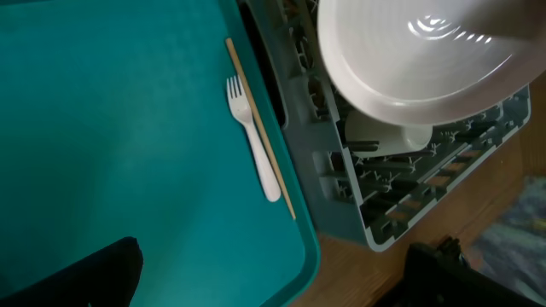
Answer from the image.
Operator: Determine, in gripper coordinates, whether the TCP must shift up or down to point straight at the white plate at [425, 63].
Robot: Up
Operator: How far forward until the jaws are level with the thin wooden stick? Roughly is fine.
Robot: Around 27 centimetres
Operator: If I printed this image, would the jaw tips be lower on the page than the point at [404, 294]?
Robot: No
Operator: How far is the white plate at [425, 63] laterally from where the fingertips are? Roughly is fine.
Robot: Right: 13 centimetres
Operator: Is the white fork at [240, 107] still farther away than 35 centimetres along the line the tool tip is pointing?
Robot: No
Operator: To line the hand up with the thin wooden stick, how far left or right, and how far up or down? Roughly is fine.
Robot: Left: 5 centimetres, then up: 5 centimetres
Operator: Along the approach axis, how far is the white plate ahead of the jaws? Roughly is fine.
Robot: Around 17 centimetres
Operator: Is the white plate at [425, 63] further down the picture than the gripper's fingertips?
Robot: No
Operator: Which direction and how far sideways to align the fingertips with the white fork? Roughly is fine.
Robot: Left: 4 centimetres
